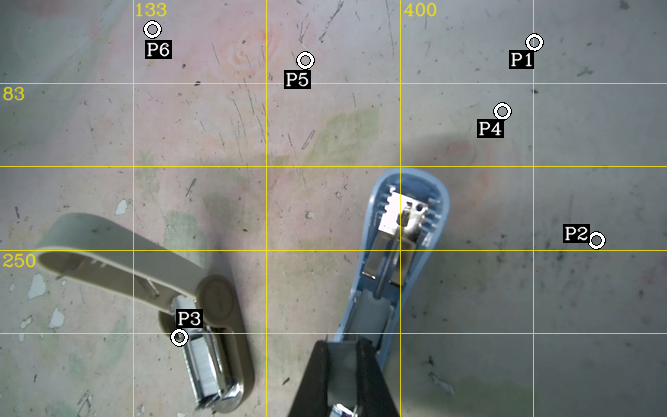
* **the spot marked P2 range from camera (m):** 0.10
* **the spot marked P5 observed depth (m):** 0.14
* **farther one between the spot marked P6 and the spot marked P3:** spot marked P6
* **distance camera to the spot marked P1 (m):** 0.11
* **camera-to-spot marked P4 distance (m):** 0.11
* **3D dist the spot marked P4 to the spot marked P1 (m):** 0.03
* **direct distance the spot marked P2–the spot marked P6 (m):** 0.30
